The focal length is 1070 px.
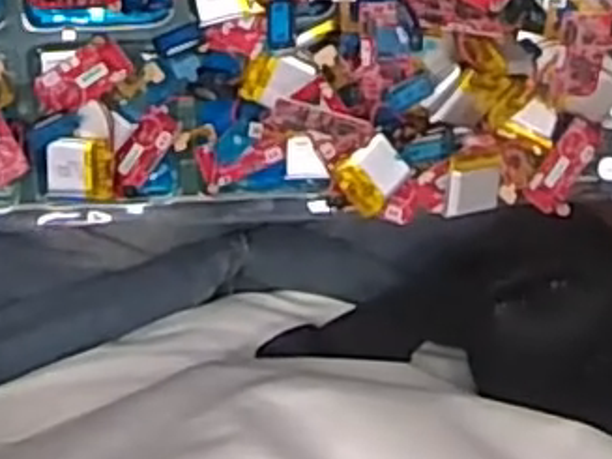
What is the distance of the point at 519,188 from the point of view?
33.3 centimetres

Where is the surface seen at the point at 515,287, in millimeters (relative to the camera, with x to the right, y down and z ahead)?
(88, 24, 453)

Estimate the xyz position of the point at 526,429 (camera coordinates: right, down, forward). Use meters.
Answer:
(0.070, 0.063, 0.347)

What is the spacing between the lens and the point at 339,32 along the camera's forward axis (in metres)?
0.30

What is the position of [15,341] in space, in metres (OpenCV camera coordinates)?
(-0.126, 0.049, 0.471)

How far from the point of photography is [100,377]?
1.531 feet

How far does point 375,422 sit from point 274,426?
3.2 centimetres

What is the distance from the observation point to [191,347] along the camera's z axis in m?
0.47

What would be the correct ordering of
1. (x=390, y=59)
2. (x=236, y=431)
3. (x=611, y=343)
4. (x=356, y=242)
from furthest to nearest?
(x=356, y=242)
(x=611, y=343)
(x=236, y=431)
(x=390, y=59)

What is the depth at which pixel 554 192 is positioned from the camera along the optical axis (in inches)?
13.23

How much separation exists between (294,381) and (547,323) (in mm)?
132

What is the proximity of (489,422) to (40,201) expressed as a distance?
0.16 metres

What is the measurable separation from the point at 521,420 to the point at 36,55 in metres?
0.19

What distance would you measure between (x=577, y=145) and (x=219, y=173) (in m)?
0.11

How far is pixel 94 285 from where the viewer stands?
0.47 m

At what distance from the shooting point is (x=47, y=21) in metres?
0.32

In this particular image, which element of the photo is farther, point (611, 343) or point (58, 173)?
point (611, 343)

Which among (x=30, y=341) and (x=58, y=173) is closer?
(x=58, y=173)

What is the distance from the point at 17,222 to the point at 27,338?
0.16m

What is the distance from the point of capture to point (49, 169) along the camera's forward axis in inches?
12.81

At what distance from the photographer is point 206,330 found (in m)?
0.47

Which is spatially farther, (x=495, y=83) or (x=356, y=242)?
(x=356, y=242)

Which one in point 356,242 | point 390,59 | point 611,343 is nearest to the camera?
point 390,59
